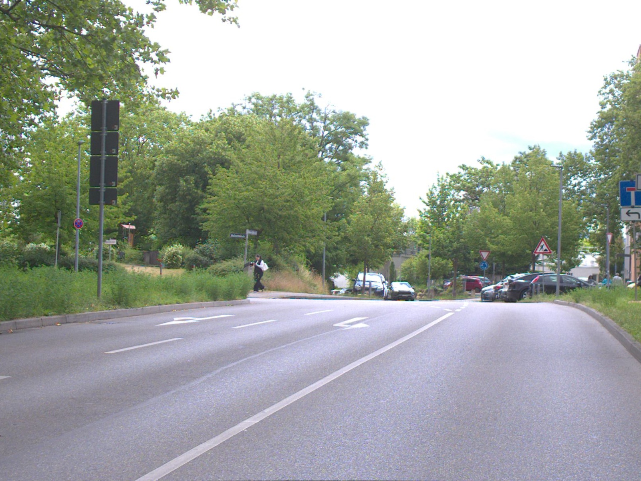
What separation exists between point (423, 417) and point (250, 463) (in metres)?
2.61

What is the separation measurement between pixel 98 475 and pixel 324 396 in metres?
4.37

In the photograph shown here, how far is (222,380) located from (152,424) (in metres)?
3.04

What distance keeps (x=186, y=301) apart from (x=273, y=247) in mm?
39845

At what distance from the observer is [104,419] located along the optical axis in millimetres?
10829

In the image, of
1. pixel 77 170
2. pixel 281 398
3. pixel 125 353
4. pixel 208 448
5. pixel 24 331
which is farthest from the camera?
pixel 77 170

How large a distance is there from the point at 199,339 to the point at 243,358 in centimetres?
327

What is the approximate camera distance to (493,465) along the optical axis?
9.07 meters

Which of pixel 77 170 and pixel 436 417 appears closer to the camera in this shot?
pixel 436 417

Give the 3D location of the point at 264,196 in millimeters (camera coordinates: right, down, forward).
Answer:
(-2690, -2118, 65855)

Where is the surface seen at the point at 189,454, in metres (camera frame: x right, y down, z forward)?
(-0.88, 1.43, 9.22)

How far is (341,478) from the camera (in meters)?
8.42

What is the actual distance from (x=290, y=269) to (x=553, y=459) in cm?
5945

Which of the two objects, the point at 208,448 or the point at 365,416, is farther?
the point at 365,416

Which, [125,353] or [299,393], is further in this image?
[125,353]

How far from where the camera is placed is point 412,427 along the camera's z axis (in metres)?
10.6

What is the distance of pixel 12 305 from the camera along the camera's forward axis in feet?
68.3

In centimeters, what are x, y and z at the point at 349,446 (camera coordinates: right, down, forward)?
(20, 144, 969)

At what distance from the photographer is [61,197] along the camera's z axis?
57561 millimetres

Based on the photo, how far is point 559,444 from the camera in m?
9.88

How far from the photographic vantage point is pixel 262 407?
11.6 m

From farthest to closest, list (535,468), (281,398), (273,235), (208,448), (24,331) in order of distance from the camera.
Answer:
(273,235)
(24,331)
(281,398)
(208,448)
(535,468)

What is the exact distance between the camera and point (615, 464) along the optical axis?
9.18 meters
